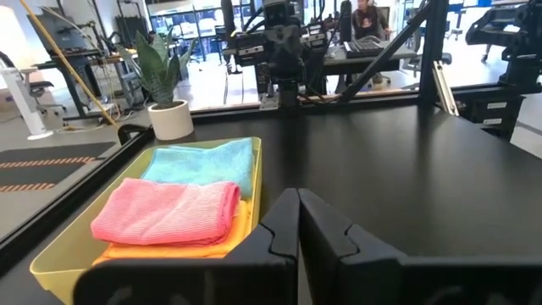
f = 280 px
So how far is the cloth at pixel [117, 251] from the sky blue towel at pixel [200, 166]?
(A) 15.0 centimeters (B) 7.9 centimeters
A

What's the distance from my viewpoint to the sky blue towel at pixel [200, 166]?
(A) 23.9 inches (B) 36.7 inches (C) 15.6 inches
C

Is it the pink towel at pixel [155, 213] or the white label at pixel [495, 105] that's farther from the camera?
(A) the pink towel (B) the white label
B

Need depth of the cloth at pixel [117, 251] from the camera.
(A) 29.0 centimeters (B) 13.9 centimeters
A

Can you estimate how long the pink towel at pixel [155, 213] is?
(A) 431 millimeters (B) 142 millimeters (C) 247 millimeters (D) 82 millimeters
B

